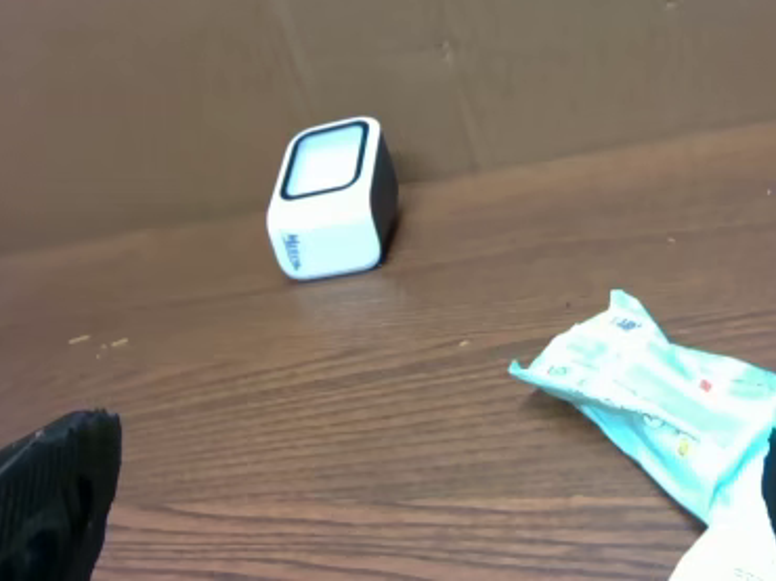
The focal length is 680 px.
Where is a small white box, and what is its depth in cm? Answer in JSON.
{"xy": [334, 196], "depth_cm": 53.0}
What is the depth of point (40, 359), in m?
0.568
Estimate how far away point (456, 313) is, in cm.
45.4
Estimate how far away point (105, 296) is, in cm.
64.4
